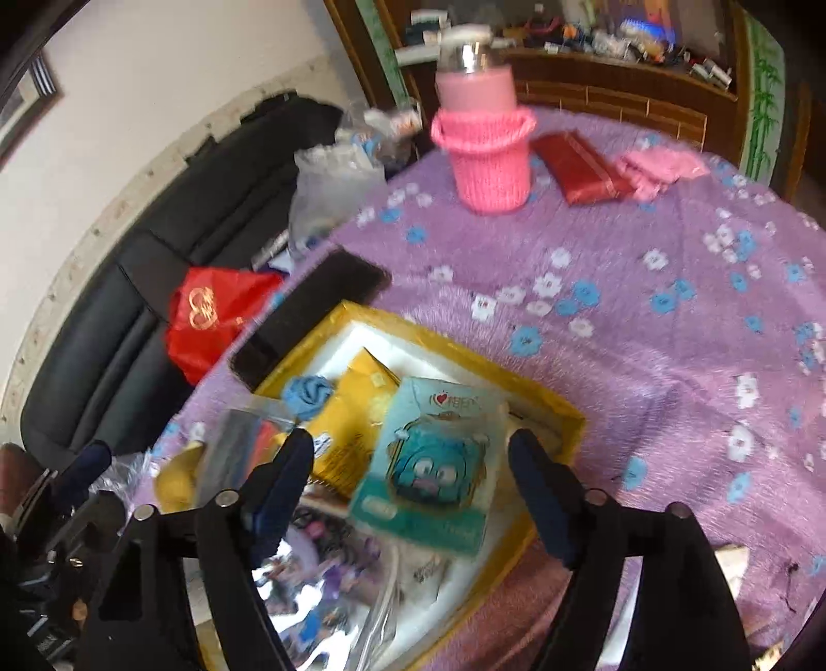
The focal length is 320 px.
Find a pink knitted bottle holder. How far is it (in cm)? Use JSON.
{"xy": [488, 155], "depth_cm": 23.5}
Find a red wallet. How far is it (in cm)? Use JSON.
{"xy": [581, 165], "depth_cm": 27.1}
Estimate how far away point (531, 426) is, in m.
0.15
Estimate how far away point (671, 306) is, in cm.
18.4
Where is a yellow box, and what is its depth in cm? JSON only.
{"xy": [563, 413], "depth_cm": 13.9}
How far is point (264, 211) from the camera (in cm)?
92.8
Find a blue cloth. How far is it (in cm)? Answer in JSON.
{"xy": [308, 394], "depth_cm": 19.2}
